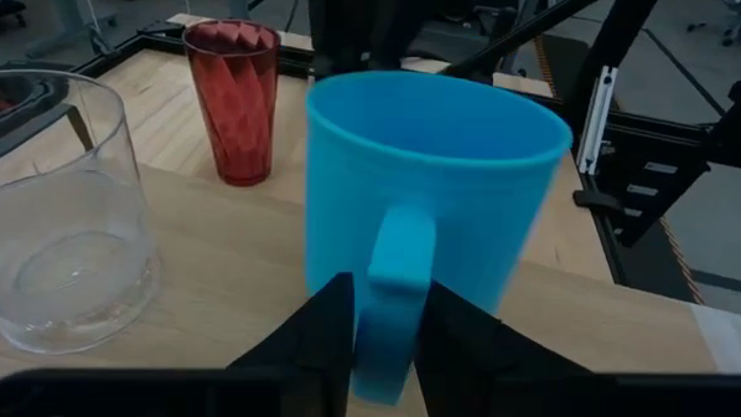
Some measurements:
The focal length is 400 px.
Sweeping the gripper from the image's left edge toward its right edge, which object does it meet first, the red cup at pixel (x=247, y=61) or the blue mug at pixel (x=447, y=183)? Answer: the red cup
Using column numbers that increase to the right, is the column of the red cup at pixel (x=247, y=61) the smaller number compared with the blue mug at pixel (x=447, y=183)? Answer: yes
Going from the top of the image toward the bottom, which do you get to later: the blue mug at pixel (x=447, y=183) or the red cup at pixel (x=247, y=61)? Answer: the blue mug
Moving straight at a fixed speed, which of the red cup at pixel (x=247, y=61) or the blue mug at pixel (x=447, y=183) would take the camera more seconds to touch? Answer: the red cup
With focus locked on the blue mug at pixel (x=447, y=183), does the red cup at pixel (x=247, y=61) sit in front of the focus or behind the focus? Answer: behind the focus
